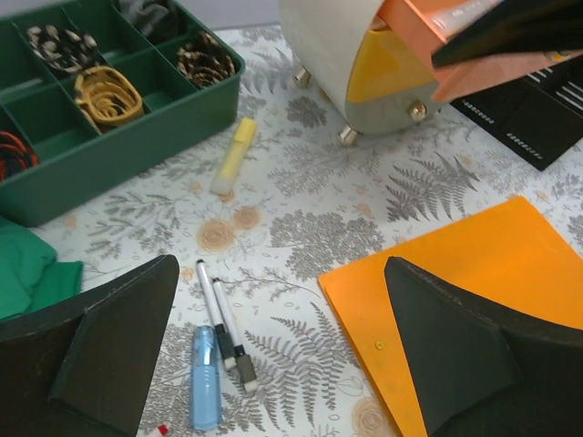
Side of the yellow highlighter at (228, 173) the gripper is on (as seen in the image): right
For the green tray at (84, 163) to line up with the gripper, a person would need to move it in this view to the right.
To align with the gripper, the blue pen at (205, 405) must be shifted in the image frame to the right.
In image terms, the vertical direction the green tray at (84, 163) must move to reach the blue pen at (205, 405) is down.
The answer for where the yellow highlighter at (228, 173) is vertically in the image relative to the blue pen at (205, 405) is up.
